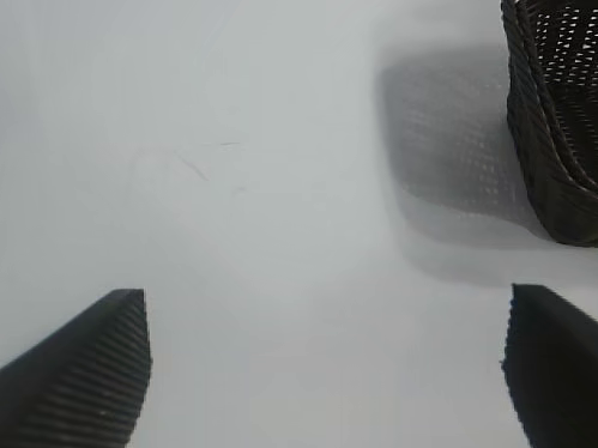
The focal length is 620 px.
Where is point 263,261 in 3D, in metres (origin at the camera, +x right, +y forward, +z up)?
(-0.023, 0.398, -0.024)

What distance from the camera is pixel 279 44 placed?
0.517 m

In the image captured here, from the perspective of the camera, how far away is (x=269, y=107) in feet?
1.564

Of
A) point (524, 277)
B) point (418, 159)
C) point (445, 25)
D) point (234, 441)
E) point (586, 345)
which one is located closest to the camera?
point (586, 345)

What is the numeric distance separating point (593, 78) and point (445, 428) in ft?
0.984

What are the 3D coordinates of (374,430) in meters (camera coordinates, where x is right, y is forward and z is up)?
(0.041, 0.339, -0.111)

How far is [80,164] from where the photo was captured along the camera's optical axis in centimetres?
44.2

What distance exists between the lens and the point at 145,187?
43.1 centimetres

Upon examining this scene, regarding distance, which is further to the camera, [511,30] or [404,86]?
[404,86]

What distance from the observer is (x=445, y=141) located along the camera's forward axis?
1.503ft

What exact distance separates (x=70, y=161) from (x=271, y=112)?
0.148m

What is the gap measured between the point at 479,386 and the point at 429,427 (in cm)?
3.9

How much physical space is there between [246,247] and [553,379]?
12.23 inches

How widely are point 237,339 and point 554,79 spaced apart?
12.32 inches

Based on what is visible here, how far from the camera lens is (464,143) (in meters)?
0.457

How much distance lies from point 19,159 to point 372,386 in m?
0.286

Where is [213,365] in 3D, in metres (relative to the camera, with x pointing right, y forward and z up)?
(-0.048, 0.360, -0.080)

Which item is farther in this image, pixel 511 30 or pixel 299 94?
pixel 299 94

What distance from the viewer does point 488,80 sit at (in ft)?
1.624

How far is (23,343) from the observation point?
0.365 meters

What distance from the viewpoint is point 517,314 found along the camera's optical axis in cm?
11.8

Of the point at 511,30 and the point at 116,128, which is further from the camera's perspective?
the point at 116,128

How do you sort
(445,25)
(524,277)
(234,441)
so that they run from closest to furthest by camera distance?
1. (234,441)
2. (524,277)
3. (445,25)
